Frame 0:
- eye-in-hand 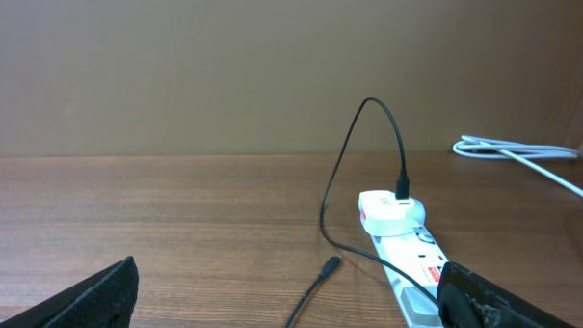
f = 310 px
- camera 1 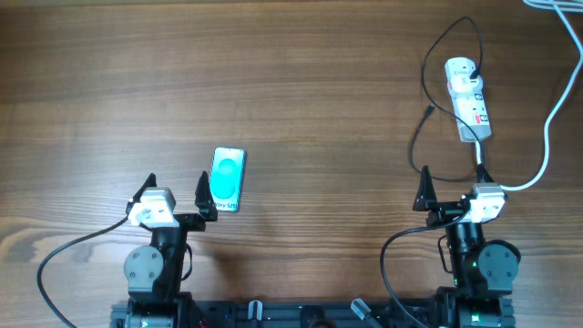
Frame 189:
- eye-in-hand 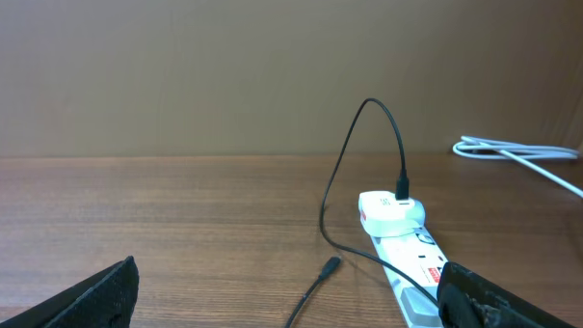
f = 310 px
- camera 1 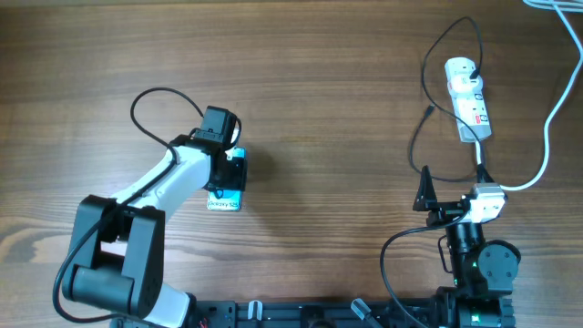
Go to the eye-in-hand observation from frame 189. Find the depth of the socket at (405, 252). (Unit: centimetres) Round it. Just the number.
33
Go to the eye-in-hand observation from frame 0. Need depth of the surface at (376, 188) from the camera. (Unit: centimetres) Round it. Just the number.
50
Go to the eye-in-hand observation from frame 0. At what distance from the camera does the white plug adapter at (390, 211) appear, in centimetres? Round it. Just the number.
35
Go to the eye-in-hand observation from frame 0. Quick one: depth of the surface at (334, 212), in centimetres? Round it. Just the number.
44
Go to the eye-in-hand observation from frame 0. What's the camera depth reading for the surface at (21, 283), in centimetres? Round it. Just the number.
34
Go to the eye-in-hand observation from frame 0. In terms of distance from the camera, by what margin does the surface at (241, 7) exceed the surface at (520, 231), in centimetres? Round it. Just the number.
13
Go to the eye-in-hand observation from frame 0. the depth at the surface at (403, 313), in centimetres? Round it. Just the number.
29
